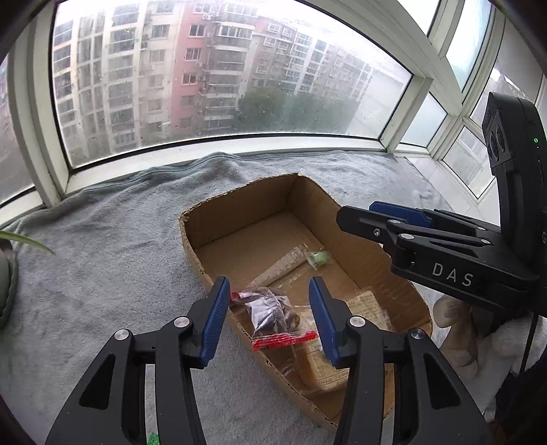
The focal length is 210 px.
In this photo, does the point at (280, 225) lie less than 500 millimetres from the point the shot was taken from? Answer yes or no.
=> Yes
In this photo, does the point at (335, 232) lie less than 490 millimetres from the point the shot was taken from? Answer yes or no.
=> Yes
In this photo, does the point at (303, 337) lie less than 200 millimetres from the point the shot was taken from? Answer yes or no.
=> Yes
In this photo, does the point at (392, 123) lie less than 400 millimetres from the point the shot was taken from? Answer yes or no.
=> No
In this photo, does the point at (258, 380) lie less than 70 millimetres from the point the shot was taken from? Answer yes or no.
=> No
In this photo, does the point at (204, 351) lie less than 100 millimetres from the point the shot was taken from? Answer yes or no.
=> Yes
